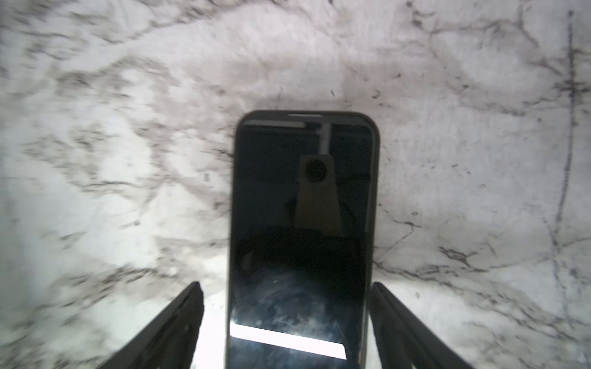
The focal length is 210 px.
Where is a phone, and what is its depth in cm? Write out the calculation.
Position in the image: (304, 186)
Opposite edges: (230, 237), (372, 244)
Span in the image = sqrt((372 - 230)^2 + (244 - 237)^2) = 142 px
Physical span: about 7.3 cm
Distance from the camera = focal length * physical span / span in the image = 210 * 7.3 / 142 = 10.8 cm
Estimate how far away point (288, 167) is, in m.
0.106
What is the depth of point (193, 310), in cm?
8.7
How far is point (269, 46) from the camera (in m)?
0.117
